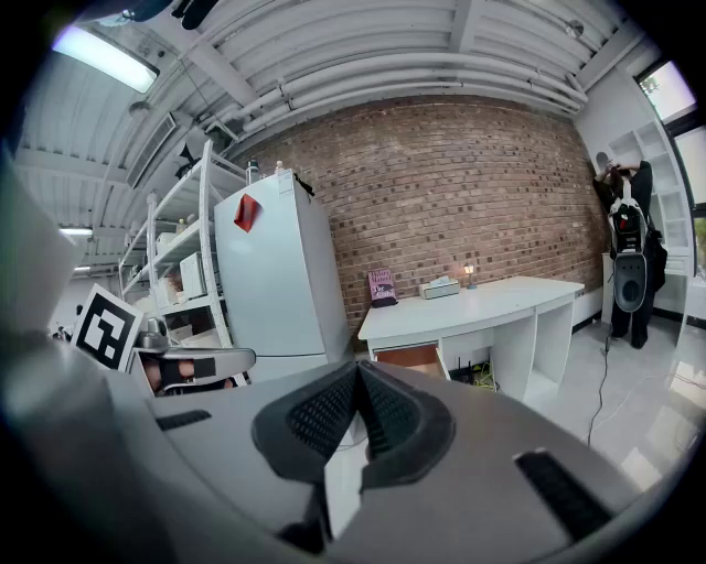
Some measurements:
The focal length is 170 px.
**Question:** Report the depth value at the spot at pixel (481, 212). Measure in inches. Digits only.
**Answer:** 40.6

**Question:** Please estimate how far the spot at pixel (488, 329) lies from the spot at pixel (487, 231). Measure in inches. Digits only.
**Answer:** 28.5

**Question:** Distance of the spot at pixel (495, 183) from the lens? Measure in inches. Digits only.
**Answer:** 38.6

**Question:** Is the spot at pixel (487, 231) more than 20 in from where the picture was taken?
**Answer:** Yes

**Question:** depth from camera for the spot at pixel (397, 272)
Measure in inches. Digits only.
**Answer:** 46.4

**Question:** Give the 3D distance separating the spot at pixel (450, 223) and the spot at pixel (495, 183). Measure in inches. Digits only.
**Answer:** 22.1

